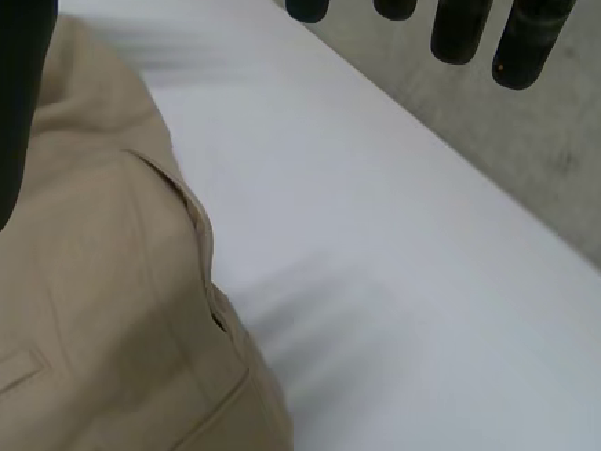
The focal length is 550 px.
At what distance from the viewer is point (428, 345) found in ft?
1.26

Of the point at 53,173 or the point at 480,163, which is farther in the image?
the point at 480,163

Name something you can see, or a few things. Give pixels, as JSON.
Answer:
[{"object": "waistband", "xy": [195, 228]}]

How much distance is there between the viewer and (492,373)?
39.2cm

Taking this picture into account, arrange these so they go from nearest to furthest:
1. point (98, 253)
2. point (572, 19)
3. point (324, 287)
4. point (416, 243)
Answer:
point (98, 253) < point (324, 287) < point (416, 243) < point (572, 19)

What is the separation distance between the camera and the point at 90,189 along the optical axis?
0.32m

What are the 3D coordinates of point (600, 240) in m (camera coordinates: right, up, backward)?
(0.345, -0.017, -0.630)

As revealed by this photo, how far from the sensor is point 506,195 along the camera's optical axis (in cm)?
67.3

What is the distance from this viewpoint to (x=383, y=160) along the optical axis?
57.5 centimetres

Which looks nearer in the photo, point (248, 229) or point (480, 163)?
point (248, 229)

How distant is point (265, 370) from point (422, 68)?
1.729ft

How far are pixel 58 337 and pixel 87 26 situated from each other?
0.34 metres

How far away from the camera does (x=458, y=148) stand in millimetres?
703

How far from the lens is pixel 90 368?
249 millimetres

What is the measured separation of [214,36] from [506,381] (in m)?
0.46

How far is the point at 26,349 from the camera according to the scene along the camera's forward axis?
24.4 cm

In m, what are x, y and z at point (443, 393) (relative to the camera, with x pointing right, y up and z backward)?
(0.091, -0.108, -0.353)

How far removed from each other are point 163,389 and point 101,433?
0.116ft
